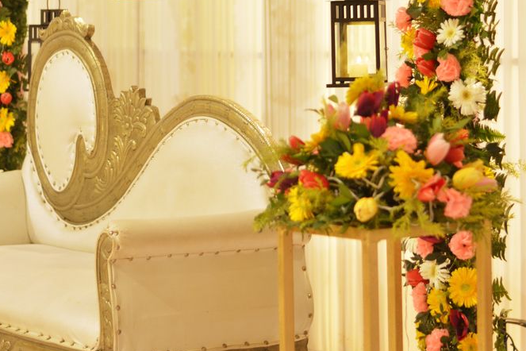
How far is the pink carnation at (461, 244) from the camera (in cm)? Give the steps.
Edges: (463, 230), (463, 261)
True size ≈ 8.6 cm
Size in pixels = 261 − 230 = 31 px
Focal length ≈ 1310 px
Distance from the camera = focal length × true size ÷ size in pixels = 1310 × 8.6 ÷ 31 = 363.4 cm
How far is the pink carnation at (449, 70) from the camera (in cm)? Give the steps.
Edges: (448, 53), (448, 82)
True size ≈ 8.5 cm
Size in pixels = 82 − 53 = 29 px
Distance from the camera = focal length × true size ÷ size in pixels = 1310 × 8.5 ÷ 29 = 384.0 cm
